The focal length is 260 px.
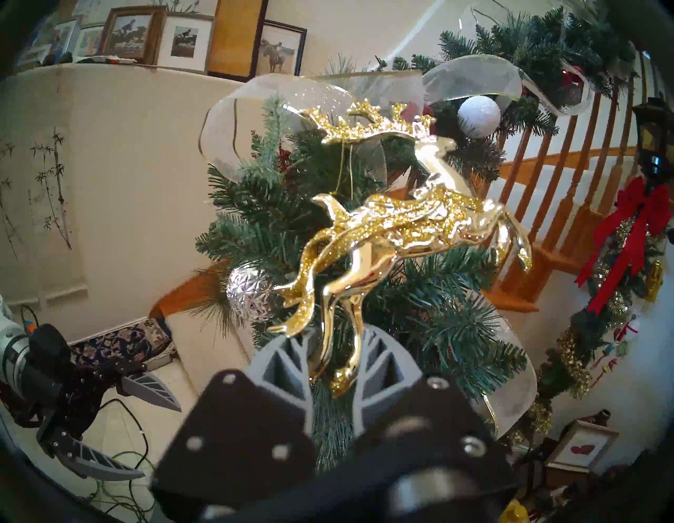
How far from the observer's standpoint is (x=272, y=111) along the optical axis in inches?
7.74

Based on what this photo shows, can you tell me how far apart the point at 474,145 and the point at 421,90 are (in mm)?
194

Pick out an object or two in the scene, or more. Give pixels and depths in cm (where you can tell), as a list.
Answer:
- bushy green pine garland [256,219]: 23.6 cm
- snowy white ball [478,113]: 37.3 cm
- faceted silver ball [249,292]: 26.5 cm
- ornament [393,226]

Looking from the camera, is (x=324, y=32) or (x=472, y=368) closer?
(x=472, y=368)

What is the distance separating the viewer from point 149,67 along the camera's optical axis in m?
0.94

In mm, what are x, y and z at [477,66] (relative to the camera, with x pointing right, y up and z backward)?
(202, 268, -307)

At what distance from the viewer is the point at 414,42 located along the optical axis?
5.060 ft

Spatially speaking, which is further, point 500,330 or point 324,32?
point 324,32

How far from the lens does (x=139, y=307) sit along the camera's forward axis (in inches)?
55.92

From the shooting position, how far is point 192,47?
3.590 ft

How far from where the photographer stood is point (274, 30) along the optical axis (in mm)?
1243

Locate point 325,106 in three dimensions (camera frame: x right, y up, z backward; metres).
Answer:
(-0.007, 0.150, -0.242)

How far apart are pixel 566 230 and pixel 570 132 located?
0.35 meters

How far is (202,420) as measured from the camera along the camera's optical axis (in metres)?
0.06

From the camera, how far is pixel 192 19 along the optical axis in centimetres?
103.4

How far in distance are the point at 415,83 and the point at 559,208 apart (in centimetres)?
85.0

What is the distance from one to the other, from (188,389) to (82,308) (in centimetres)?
72.9

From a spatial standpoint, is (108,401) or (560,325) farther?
(108,401)
